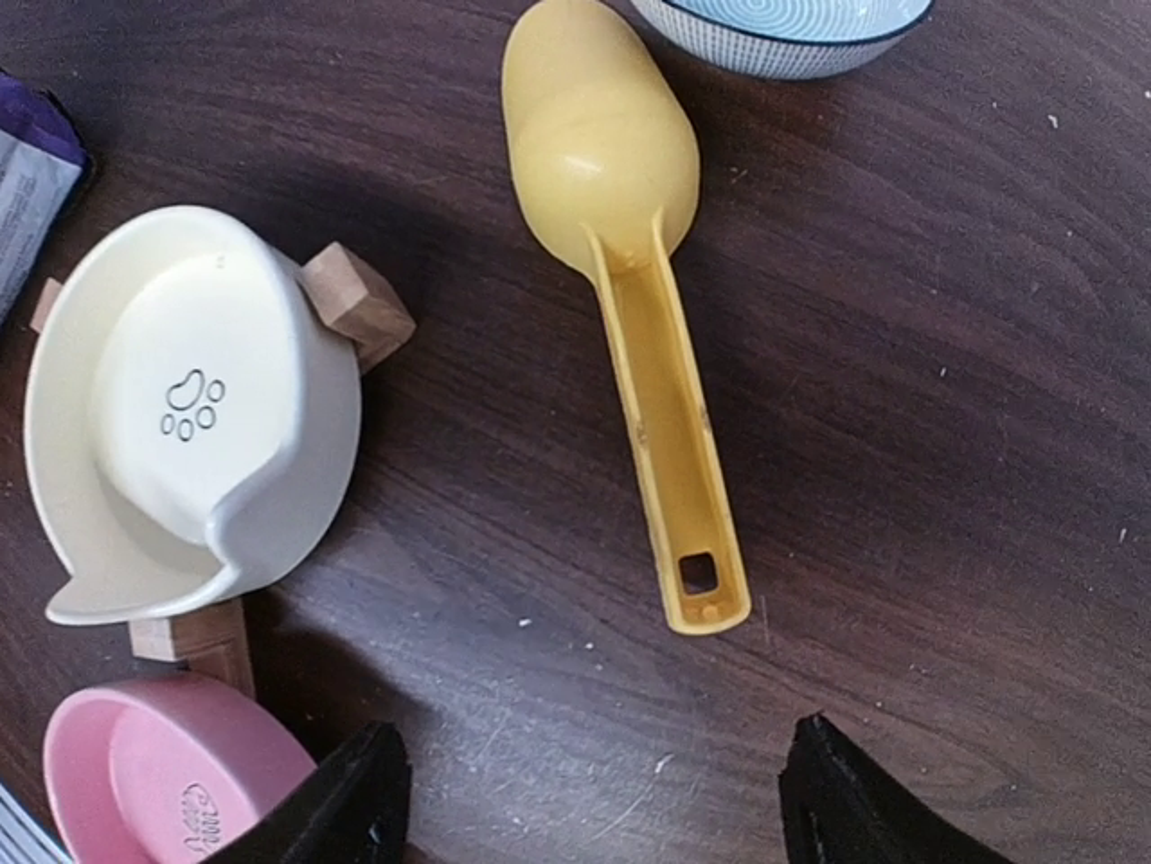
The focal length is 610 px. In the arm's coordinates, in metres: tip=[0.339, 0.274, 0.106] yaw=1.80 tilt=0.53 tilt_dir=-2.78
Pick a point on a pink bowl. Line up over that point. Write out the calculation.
Pink bowl: pixel (162, 765)
Where the gripper would land: (617, 634)
Gap right in the picture ~ -0.170 m
Gap up in the picture ~ -0.061 m
Picture right, in the arm's axes = (cos(yaw), sin(yaw)) = (cos(1.80), sin(1.80)) = (-0.227, 0.974)
Picture up, in the arm's axes = (-sin(yaw), cos(yaw)) = (-0.974, -0.227)
Move = gap right * picture right + gap up * picture up = -0.170 * (-0.227, 0.974) + (-0.061) * (-0.974, -0.227) = (0.098, -0.152) m
New position = tip + move = (0.339, 0.274) + (0.098, -0.152) = (0.437, 0.122) m
Distance to move = sqrt(0.098**2 + (-0.152)**2) = 0.181 m
Lined up before moving (within 0.02 m)? 0.181 >= 0.02, so no
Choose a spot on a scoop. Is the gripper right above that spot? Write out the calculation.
Scoop: pixel (601, 139)
Where the gripper would land: (617, 634)
Gap right in the picture ~ 0.001 m
Gap up in the picture ~ 0.142 m
Picture right, in the arm's axes = (cos(yaw), sin(yaw)) = (cos(1.80), sin(1.80)) = (-0.227, 0.974)
Picture up, in the arm's axes = (-sin(yaw), cos(yaw)) = (-0.974, -0.227)
Move = gap right * picture right + gap up * picture up = 0.001 * (-0.227, 0.974) + 0.142 * (-0.974, -0.227) = (-0.139, -0.031) m
New position = tip + move = (0.339, 0.274) + (-0.139, -0.031) = (0.200, 0.243) m
Distance to move = sqrt((-0.139)**2 + (-0.031)**2) = 0.142 m
Lined up (within 0.02 m)? 0.142 >= 0.02, so no
